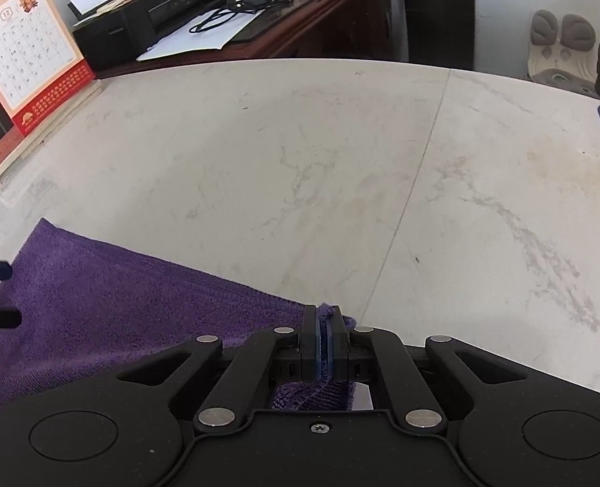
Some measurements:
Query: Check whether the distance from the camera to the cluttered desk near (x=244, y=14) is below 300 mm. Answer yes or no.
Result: no
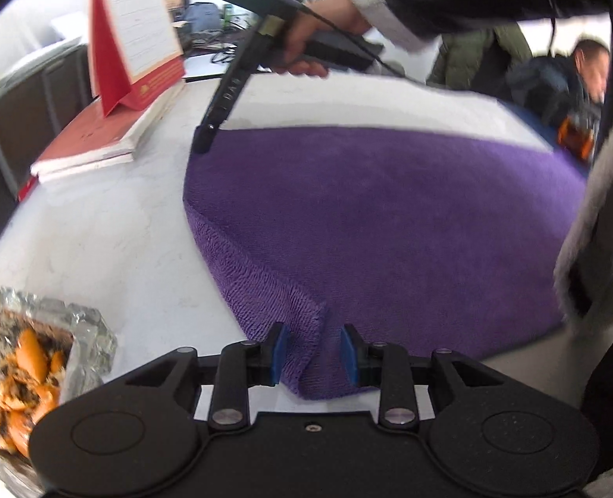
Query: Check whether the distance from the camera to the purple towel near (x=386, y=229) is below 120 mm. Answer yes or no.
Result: no
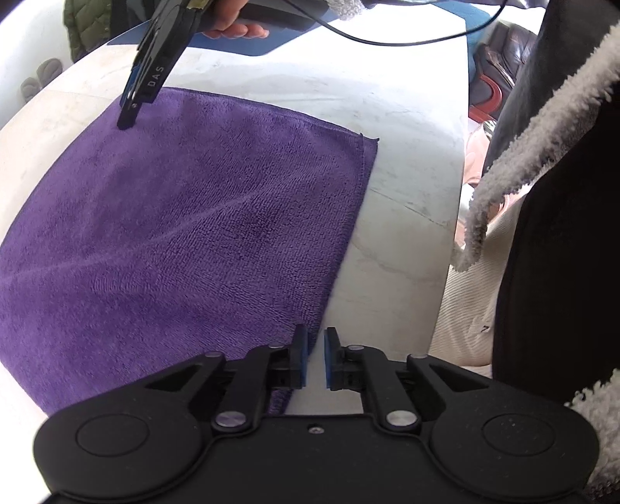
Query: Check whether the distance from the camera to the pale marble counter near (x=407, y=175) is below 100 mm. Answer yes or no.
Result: no
